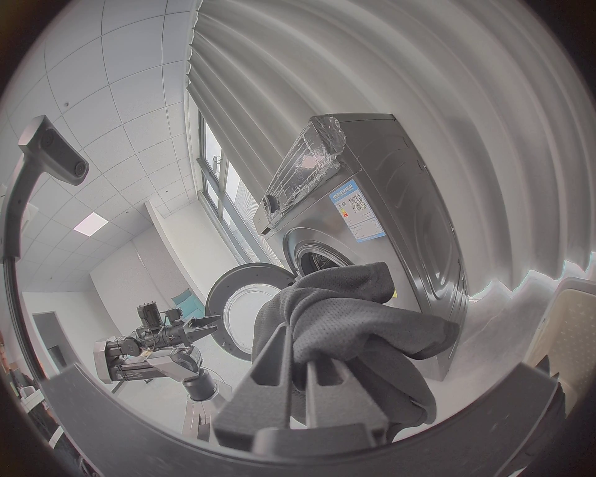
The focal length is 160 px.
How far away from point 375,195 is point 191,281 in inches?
135.48

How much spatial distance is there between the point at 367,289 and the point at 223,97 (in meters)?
1.582

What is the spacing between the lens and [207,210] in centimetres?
381.9

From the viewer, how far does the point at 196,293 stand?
272.7 centimetres

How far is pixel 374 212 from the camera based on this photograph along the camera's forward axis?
247mm

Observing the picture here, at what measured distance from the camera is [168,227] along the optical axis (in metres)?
3.417

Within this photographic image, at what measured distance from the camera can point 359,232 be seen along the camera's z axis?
29.3 cm

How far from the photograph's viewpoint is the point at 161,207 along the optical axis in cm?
306.4

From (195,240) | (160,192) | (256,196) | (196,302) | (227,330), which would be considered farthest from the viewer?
(195,240)

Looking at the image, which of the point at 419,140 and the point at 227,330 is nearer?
the point at 419,140

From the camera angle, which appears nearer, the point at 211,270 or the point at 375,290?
the point at 375,290

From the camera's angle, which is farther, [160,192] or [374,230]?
[160,192]

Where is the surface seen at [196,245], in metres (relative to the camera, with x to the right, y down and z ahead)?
(-2.576, 0.171, 3.683)

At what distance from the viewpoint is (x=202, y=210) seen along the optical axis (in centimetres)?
392.1

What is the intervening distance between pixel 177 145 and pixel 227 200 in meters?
1.347

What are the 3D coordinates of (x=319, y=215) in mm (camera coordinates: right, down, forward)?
(48, -52, 356)

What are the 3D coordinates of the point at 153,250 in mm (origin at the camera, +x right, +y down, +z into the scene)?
(-3380, 289, 2984)

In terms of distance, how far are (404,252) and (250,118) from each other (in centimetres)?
124.0

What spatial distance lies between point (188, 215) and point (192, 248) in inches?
35.94

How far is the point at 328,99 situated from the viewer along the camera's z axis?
0.559 m

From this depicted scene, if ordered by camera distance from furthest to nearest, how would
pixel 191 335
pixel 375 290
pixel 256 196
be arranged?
pixel 256 196 > pixel 191 335 > pixel 375 290

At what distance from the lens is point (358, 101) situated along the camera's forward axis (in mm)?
501

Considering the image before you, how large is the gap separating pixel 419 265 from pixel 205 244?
4.389 meters
